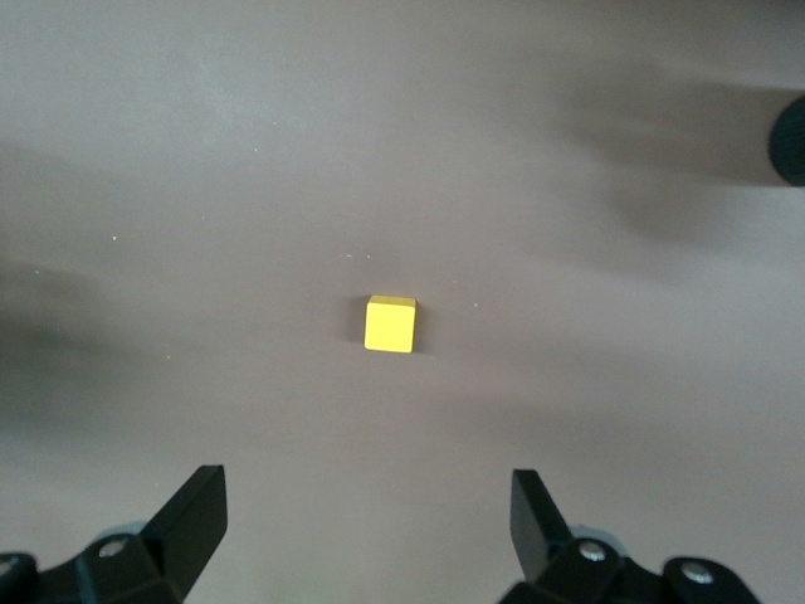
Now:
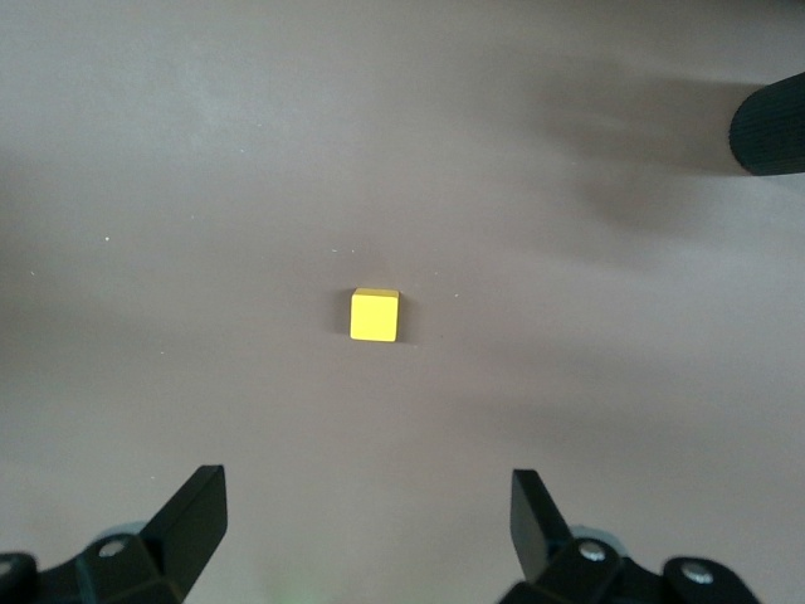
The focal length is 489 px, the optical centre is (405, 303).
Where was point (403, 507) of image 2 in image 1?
[413, 521]
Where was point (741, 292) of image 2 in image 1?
[773, 308]
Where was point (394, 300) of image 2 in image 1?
[411, 309]
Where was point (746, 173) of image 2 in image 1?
[785, 183]
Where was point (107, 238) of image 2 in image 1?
[114, 237]
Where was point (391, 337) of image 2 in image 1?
[407, 348]
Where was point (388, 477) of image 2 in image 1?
[398, 490]
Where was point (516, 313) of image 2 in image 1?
[536, 325]
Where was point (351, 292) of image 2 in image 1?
[366, 299]
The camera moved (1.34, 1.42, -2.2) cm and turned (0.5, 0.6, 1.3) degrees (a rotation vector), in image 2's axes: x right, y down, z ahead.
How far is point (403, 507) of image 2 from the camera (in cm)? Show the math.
In image 1: (413, 521)
Lens distortion: small
Corrected for the turn = (413, 521) rotated by (-0.5, -0.6, -1.3) degrees = (413, 526)
Disparity in y = 526 - 507 = 19 px
Pixels from centre = 526 - 303 = 223 px
Depth = (focal length × move down - pixels from centre × move ahead) / disparity = (489 × 1.42 - 223 × (-2.2)) / 19 = (694.38 - (-490.6)) / 19 = 1184.98 / 19 = 62.4 cm
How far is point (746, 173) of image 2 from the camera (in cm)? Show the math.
In image 1: (785, 183)
Lens distortion: small
Corrected for the turn = (785, 183) rotated by (-0.5, -0.6, -1.3) degrees = (773, 180)
Disparity in x = 773 - 746 = 27 px
Pixels from centre = 773 - 405 = 368 px
Depth = (focal length × move right - pixels from centre × move ahead) / disparity = (489 × 1.34 - 368 × (-2.2)) / 27 = (655.26 - (-809.6)) / 27 = 1464.86 / 27 = 54.3 cm
